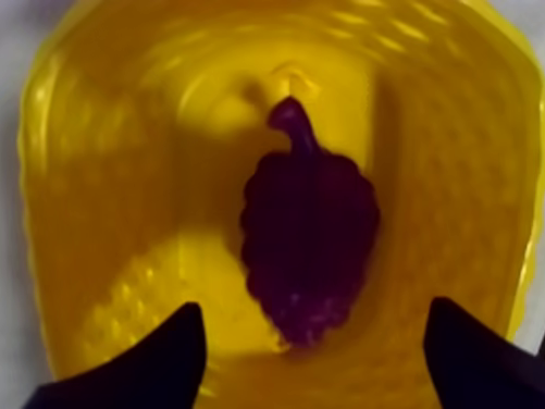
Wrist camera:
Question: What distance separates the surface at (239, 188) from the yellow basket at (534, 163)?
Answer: 15.4 centimeters

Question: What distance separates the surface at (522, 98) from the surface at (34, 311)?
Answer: 31.3 centimeters

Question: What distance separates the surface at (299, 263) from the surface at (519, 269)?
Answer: 10.7 centimeters

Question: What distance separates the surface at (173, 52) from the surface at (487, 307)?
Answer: 17.4 centimeters

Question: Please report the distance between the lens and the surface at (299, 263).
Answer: 20.8 centimeters

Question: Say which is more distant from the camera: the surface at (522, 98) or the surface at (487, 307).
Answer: The surface at (487, 307)

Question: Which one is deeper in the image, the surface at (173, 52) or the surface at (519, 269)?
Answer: The surface at (173, 52)

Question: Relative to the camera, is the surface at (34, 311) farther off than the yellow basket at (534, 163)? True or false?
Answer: True

